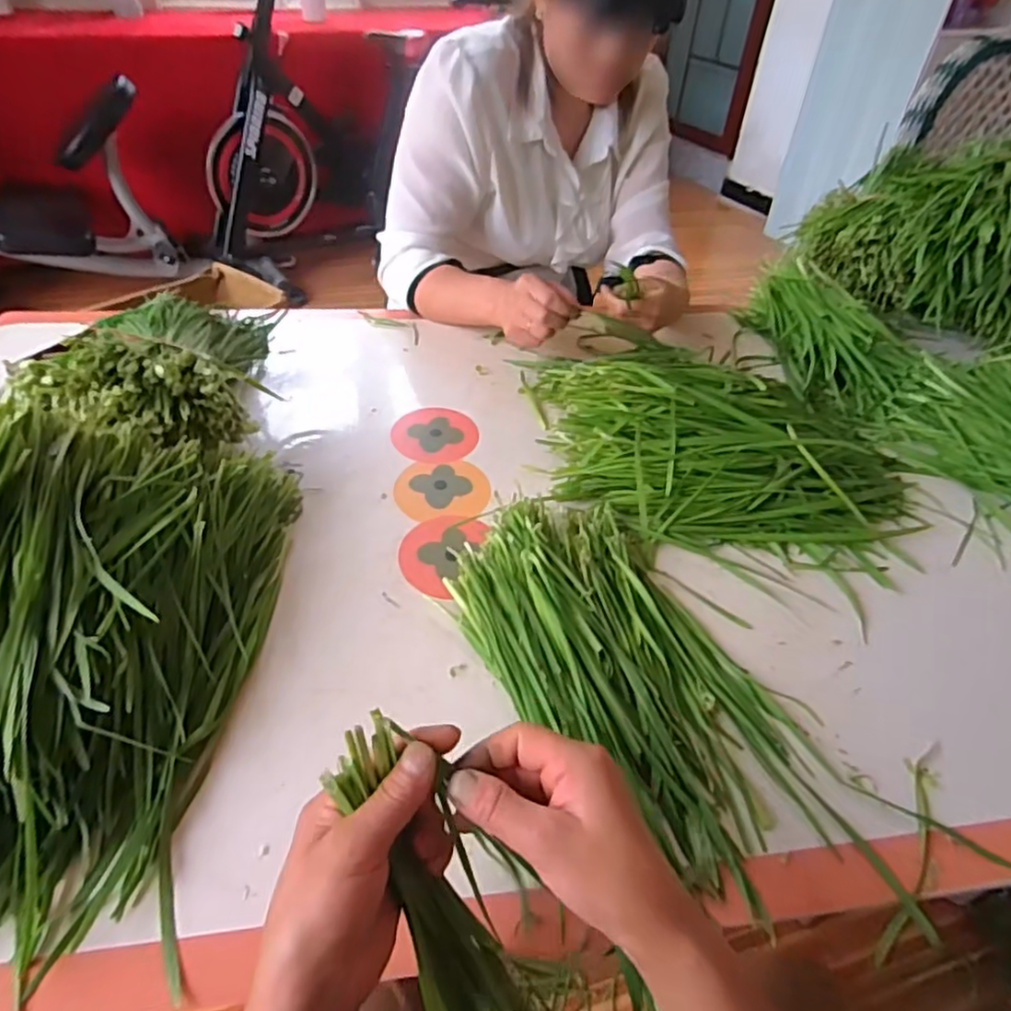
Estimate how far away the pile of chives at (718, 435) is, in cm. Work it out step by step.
Edge pixels: (525, 387), (911, 513)
Actual size ≈ 43.0 cm
Size in pixels = √((911 − 525)² + (513 − 387)²) = 406 px
Focal length ≈ 650 px
Distance = focal length × actual size / size in pixels = 650 × 43.0 / 406 = 68.8 cm
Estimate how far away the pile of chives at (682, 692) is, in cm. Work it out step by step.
Edge pixels: (525, 500), (923, 931)
Actual size ≈ 44.0 cm
Size in pixels = √((923 − 525)² + (931 − 500)²) = 587 px
Distance = focal length × actual size / size in pixels = 650 × 44.0 / 587 = 48.7 cm
